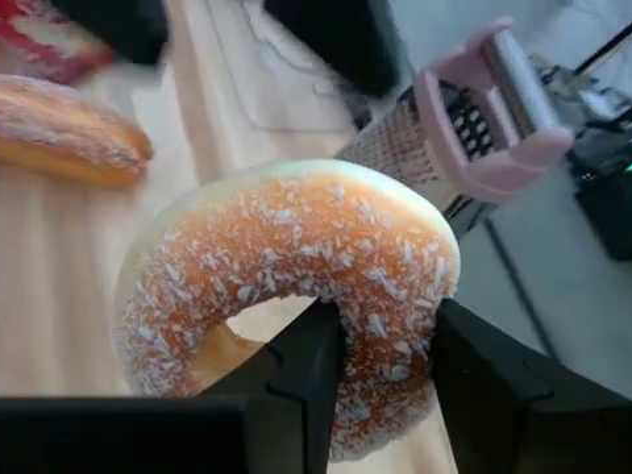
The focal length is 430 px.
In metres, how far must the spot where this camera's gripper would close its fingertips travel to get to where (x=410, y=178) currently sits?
0.233

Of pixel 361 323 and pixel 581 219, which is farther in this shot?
pixel 581 219

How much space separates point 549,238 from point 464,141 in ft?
7.360

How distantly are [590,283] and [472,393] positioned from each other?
2.646 metres

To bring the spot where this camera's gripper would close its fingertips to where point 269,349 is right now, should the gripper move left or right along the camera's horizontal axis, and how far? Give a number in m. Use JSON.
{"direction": "left", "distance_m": 0.026}

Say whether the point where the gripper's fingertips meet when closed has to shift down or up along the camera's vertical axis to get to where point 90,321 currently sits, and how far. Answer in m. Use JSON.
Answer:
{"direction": "down", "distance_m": 0.045}

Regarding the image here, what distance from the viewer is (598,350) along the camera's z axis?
2014 mm

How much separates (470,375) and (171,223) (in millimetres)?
68

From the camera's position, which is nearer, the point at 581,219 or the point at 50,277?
the point at 50,277

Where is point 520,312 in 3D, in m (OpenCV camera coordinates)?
(0.942, 0.348, 1.898)

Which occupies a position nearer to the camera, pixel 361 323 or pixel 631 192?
pixel 361 323

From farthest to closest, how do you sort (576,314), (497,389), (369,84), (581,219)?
1. (581,219)
2. (576,314)
3. (369,84)
4. (497,389)

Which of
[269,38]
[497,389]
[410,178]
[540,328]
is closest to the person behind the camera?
[497,389]

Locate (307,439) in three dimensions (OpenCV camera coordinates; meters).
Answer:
(-0.001, 0.030, 0.064)

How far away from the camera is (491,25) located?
30.0 cm

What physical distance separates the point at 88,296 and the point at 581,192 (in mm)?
2950

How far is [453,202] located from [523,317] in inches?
71.99

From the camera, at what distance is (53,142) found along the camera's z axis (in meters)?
0.330

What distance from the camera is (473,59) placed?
1.040 feet

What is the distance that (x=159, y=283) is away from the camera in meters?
0.094

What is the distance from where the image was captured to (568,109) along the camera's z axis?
3.107 meters

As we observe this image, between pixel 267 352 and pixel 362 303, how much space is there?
0.025 m

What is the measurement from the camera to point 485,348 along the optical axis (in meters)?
0.073

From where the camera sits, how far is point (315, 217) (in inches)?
3.51

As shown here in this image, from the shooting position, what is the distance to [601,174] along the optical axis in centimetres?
256.4

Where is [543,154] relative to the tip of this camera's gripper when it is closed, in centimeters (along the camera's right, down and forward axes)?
(12.9, -7.2, 15.8)

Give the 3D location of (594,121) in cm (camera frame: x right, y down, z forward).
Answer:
(206.1, -85.3, 301.6)
